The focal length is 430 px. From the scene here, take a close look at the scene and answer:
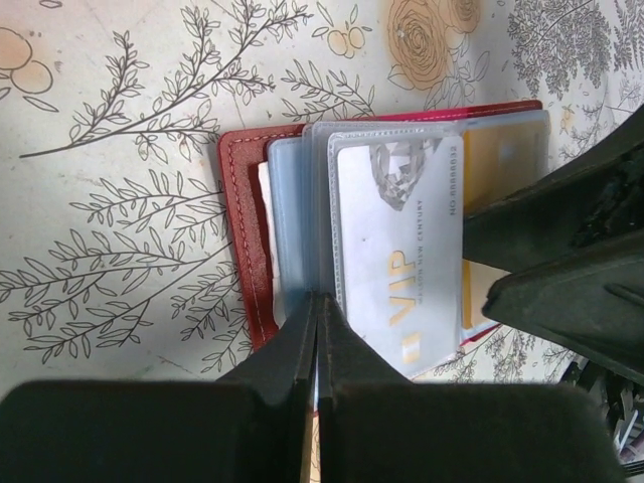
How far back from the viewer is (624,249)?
0.12m

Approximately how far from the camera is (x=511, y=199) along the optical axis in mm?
164

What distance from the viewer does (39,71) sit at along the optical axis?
0.11 meters

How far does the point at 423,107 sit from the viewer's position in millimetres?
193

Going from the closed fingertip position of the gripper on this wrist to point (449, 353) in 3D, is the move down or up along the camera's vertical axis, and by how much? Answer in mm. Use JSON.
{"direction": "down", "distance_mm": 25}

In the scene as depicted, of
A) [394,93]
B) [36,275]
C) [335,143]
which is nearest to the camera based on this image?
[36,275]

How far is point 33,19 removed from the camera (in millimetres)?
106

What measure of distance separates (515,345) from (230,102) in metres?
0.21

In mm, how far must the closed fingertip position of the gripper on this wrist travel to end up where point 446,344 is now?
57

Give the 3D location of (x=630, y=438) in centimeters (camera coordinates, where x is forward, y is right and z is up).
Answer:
(36.6, 26.7, -17.0)

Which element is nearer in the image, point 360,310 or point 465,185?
point 360,310

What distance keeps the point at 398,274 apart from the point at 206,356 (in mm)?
69

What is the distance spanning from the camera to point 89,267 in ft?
0.38

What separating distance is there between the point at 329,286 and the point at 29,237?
83 mm

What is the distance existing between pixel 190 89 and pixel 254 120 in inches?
0.87

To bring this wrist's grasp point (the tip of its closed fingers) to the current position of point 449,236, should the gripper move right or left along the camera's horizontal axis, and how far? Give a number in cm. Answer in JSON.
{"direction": "right", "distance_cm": 4.8}

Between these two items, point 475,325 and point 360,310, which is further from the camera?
point 475,325

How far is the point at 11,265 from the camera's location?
0.343 feet

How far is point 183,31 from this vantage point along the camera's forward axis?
12.8 cm

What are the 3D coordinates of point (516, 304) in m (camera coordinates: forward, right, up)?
(0.130, 0.059, -0.019)

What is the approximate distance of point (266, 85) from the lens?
14.5 centimetres

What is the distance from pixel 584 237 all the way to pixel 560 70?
0.505 ft

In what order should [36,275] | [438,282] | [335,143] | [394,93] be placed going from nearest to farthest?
1. [36,275]
2. [335,143]
3. [438,282]
4. [394,93]

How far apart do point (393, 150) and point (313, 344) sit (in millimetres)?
70

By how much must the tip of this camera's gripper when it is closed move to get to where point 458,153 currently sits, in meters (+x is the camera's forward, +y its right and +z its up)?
(0.004, 0.049, 0.052)

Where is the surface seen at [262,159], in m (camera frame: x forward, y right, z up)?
(0.139, -0.019, 0.026)
